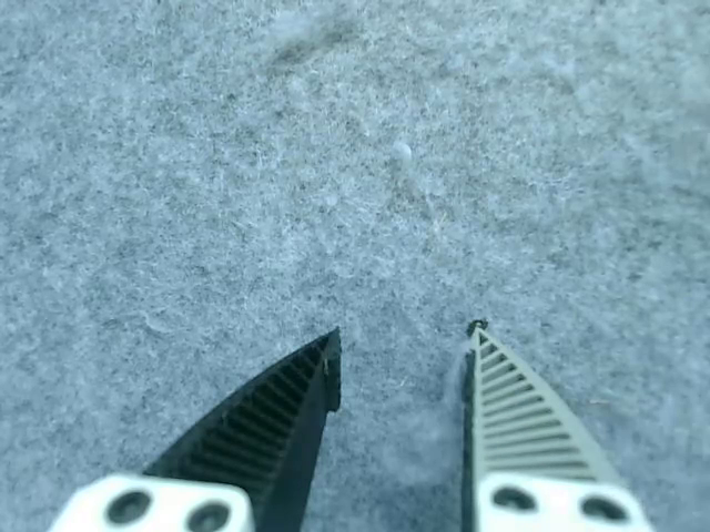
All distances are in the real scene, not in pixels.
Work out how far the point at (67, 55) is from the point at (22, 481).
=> approximately 13.8 centimetres
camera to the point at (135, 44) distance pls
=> approximately 16.4 centimetres
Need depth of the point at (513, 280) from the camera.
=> approximately 13.4 centimetres
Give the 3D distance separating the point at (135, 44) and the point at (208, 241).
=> approximately 7.1 centimetres
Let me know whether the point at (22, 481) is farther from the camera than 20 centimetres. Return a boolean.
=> false
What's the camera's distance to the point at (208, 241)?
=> approximately 15.2 centimetres
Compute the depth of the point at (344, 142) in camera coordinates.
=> approximately 14.7 centimetres
